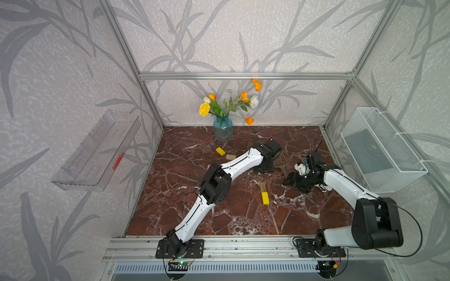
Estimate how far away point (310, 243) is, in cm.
75.8
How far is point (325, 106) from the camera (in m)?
1.157
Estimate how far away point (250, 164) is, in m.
0.660
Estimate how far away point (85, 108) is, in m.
0.652
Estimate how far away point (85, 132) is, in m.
0.656
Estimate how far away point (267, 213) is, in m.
0.855
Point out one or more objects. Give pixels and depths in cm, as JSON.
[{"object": "white wire mesh basket", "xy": [393, 169], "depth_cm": 60.9}, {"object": "artificial flower bouquet", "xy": [208, 107], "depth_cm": 92.4}, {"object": "blue glass vase", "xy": [223, 127], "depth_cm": 105.9}]
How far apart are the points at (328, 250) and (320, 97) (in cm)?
84.5
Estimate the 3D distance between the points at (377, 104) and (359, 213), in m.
0.611
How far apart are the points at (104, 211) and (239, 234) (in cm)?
60.1
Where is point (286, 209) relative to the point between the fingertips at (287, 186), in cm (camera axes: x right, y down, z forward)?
-0.5, 11.4, -0.4
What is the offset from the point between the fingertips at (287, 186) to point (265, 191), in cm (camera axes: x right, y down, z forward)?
-10.2, 3.5, 4.0
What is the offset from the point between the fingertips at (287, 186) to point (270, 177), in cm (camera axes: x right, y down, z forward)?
-6.3, -2.4, 11.2
